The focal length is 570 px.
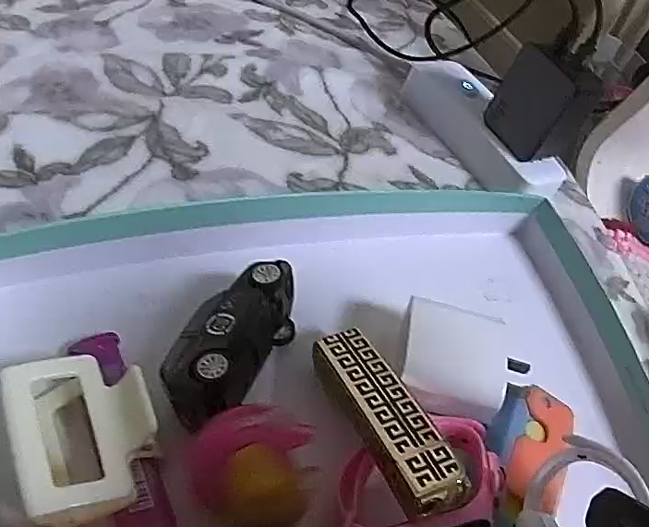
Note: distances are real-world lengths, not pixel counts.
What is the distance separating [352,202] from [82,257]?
0.119 meters

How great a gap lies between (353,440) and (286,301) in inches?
2.33

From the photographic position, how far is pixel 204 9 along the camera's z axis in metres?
0.391

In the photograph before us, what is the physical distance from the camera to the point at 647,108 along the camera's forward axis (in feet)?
1.124

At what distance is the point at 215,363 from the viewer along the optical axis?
0.176 m

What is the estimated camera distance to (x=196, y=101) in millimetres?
313

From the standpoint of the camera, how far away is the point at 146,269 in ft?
0.755

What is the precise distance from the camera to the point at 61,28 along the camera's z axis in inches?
13.36

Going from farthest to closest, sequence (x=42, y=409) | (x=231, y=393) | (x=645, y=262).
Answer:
(x=645, y=262), (x=231, y=393), (x=42, y=409)

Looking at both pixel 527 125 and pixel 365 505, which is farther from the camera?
pixel 527 125

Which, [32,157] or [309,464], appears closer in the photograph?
[309,464]

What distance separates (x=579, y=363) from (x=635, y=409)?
0.039m

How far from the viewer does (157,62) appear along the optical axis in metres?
0.330

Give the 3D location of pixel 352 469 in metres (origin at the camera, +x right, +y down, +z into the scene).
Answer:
(0.011, 0.070, 0.187)

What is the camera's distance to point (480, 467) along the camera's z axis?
18.5 cm

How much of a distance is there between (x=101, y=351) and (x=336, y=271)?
112mm

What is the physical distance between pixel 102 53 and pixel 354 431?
0.275 meters

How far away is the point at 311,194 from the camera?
9.62 inches

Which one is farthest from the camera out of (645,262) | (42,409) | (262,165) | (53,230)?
(645,262)

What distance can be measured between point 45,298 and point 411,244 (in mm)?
174

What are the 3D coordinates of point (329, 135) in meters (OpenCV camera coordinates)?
(0.005, -0.075, 0.326)

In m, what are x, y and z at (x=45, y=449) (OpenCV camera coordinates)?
(-0.083, 0.053, 0.147)

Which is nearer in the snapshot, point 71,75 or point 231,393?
point 231,393
